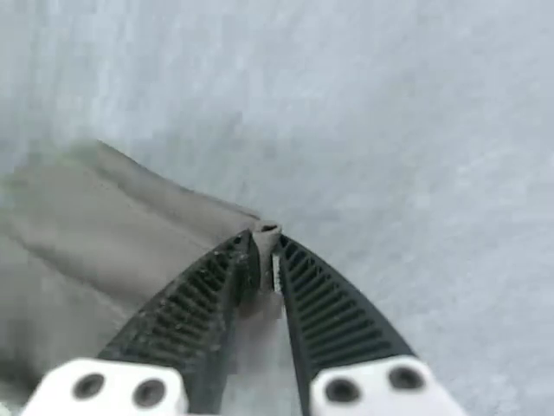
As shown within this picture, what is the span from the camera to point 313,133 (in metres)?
0.300

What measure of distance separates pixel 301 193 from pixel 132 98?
134 mm

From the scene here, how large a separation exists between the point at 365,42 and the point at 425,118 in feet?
0.263

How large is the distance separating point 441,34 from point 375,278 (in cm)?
21.8

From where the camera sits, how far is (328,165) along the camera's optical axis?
302 millimetres

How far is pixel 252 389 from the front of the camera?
0.913 ft

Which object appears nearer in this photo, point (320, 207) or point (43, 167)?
point (43, 167)

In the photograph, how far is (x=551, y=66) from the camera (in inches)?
14.90

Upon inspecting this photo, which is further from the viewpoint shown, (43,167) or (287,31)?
(287,31)

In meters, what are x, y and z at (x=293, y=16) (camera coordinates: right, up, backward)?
(0.016, 0.141, -0.300)

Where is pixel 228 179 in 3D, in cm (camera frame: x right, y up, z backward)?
(-3.1, 1.6, -27.7)

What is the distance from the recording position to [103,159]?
250mm

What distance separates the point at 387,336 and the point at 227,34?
0.253 meters

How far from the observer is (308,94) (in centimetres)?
30.1

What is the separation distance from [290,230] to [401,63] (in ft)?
0.556

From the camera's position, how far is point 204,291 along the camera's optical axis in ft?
0.352

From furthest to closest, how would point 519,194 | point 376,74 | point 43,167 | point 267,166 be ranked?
point 519,194
point 376,74
point 267,166
point 43,167

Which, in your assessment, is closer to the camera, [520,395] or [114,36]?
[114,36]

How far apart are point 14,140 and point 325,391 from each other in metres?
0.246

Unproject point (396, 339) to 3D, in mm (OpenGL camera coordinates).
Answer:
(28, -31, -88)

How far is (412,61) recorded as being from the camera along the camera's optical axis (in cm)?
33.2

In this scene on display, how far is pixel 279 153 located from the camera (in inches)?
11.42

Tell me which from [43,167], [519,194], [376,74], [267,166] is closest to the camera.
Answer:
[43,167]
